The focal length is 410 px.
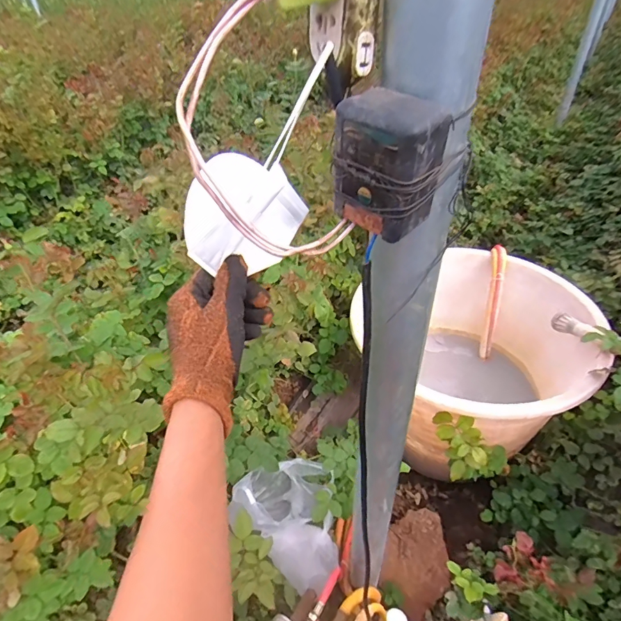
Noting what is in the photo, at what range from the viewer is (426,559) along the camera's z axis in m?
1.241

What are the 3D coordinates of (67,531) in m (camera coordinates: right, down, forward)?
(-0.454, 0.414, 0.764)

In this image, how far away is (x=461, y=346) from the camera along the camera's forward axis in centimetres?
172.4

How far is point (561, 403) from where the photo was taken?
41.18 inches

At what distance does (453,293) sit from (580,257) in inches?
39.60

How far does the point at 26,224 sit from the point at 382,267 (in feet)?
8.192

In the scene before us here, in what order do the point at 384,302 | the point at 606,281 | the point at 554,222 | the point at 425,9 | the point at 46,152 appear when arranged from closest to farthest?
the point at 425,9 < the point at 384,302 < the point at 606,281 < the point at 46,152 < the point at 554,222

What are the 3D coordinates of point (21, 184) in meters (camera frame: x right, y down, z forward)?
(-1.585, -0.691, 2.231)

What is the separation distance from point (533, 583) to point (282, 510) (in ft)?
2.086

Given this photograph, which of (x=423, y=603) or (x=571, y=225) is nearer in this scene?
(x=423, y=603)

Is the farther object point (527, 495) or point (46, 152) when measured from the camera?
point (46, 152)

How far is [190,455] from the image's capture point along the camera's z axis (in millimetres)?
288

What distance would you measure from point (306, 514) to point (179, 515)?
939 millimetres

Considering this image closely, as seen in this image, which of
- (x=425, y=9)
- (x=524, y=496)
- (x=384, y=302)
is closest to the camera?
(x=425, y=9)

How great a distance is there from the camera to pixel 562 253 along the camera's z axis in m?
2.210

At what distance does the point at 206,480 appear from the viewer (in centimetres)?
28.8

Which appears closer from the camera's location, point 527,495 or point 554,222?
point 527,495

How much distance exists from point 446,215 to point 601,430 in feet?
4.193

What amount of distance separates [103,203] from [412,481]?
240.9 centimetres

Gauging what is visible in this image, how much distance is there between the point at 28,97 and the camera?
2132 mm

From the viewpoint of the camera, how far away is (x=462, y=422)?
1053 mm

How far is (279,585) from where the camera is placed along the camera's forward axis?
3.388 ft

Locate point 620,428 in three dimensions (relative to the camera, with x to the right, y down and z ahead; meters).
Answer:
(0.936, 0.357, 1.229)
